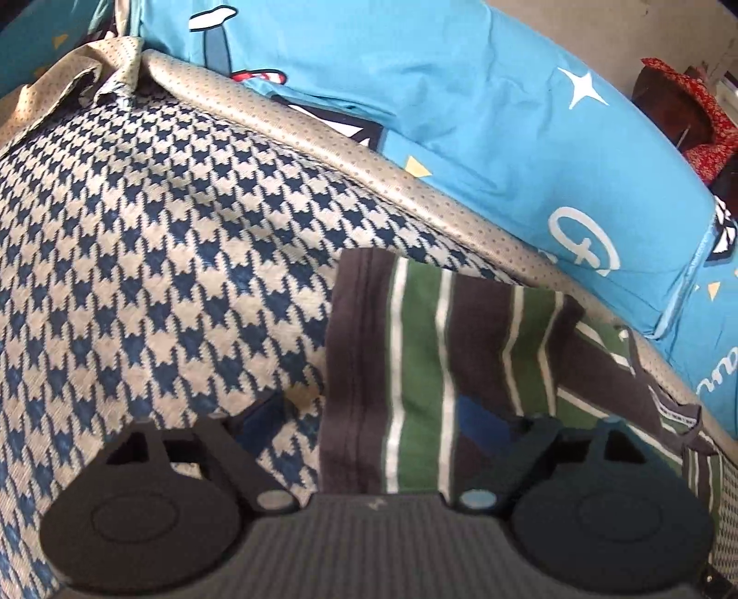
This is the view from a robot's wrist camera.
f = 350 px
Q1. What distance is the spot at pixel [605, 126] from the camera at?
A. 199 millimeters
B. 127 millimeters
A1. A

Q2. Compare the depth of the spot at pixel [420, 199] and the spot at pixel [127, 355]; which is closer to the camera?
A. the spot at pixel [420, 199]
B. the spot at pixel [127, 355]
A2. B

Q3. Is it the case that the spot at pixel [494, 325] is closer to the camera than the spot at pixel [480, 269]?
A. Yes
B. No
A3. A

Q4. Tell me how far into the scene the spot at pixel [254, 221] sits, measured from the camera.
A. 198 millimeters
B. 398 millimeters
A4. A

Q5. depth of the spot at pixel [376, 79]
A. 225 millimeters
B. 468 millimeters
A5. A

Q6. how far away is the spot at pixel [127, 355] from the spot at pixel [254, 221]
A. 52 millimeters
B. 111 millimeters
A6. B

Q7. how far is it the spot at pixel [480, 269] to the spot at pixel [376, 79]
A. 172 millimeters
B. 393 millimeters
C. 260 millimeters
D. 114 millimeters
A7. A

